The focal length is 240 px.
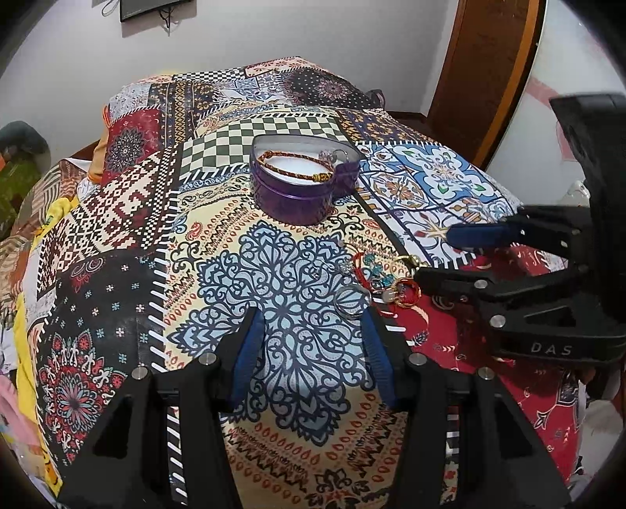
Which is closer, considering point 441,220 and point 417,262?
point 417,262

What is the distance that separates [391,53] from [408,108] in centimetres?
60.7

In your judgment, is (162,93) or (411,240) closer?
(411,240)

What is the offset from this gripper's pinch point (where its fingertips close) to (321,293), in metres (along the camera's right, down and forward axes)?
(0.005, -0.011, 0.009)

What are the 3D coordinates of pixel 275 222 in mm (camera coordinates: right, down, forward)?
(-28, -22, 177)

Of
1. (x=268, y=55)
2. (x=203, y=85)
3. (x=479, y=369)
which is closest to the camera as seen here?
(x=479, y=369)

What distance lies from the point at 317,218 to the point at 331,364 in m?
0.106

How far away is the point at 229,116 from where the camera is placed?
14.77 inches

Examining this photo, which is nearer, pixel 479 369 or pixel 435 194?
pixel 479 369

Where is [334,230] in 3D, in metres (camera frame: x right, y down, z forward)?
(0.015, -0.017, 0.178)

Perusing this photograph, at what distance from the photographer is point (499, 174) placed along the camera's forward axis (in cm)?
90.4

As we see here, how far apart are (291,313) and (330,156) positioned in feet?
0.473

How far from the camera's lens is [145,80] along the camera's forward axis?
0.443m

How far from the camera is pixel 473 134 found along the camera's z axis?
1378 millimetres

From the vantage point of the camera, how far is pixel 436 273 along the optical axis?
129mm

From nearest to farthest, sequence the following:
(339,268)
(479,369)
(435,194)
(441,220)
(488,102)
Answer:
(479,369) → (339,268) → (441,220) → (435,194) → (488,102)

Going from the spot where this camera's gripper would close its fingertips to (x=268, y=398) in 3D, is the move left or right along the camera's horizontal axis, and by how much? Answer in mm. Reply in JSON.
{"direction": "left", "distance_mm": 22}

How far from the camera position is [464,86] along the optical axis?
4.177ft

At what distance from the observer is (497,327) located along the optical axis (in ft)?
0.247

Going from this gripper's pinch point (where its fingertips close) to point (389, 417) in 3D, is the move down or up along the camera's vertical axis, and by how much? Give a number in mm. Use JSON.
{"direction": "down", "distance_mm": 41}

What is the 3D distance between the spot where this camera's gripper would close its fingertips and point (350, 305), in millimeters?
23

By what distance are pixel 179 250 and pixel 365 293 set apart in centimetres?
13.5

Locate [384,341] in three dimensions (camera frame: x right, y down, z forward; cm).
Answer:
(2.8, 3.5, 8.7)

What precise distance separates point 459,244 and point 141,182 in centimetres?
31.3

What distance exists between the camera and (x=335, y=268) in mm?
154

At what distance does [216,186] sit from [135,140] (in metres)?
0.405

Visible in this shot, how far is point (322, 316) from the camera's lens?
0.428 ft
